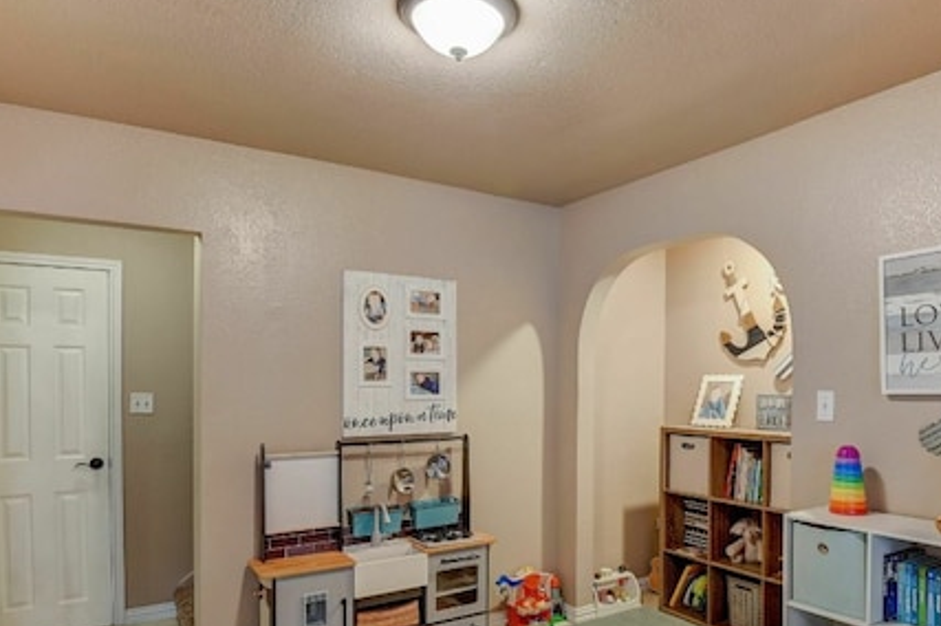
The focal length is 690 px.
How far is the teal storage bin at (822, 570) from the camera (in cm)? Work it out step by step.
Edge pixels: (827, 527), (827, 613)
Physical span ≈ 27.6 cm
Span in the image = 613 - 527 = 86 px
Depth = focal length × physical span / span in the image = 690 × 27.6 / 86 = 221.4 cm
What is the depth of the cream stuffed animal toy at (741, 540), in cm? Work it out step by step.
Edge pixels: (743, 517), (743, 563)
Physical span ≈ 25.2 cm
Span in the image = 563 - 517 = 46 px
Depth = focal length × physical span / span in the image = 690 × 25.2 / 46 = 378.0 cm
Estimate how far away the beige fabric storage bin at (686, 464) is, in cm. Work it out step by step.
Edge pixels: (688, 435), (688, 494)
Physical span ≈ 34.4 cm
Span in the image = 494 - 435 = 59 px
Depth = focal length × physical span / span in the image = 690 × 34.4 / 59 = 402.3 cm
